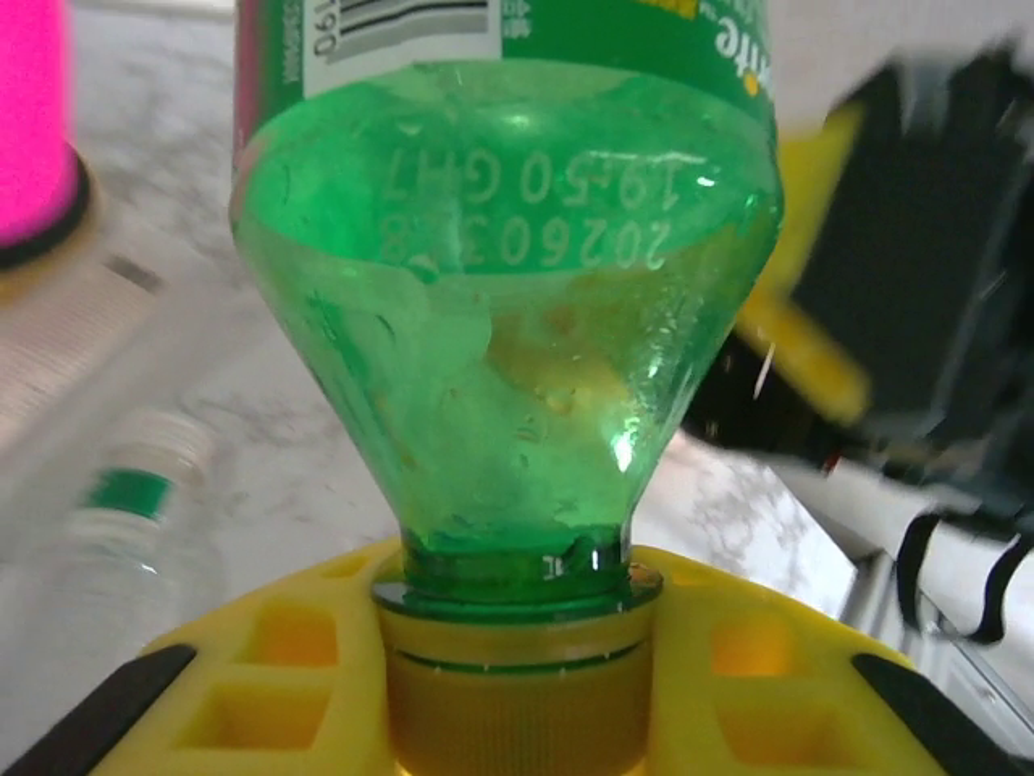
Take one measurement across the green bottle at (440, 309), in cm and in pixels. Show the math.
Actual span ≈ 5.2 cm
Opposite edges: (273, 309), (735, 309)
Apparent span = 735 - 273 = 462 px
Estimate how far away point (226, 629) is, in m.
0.066
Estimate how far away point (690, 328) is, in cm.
6.9
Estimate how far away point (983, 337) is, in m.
0.115
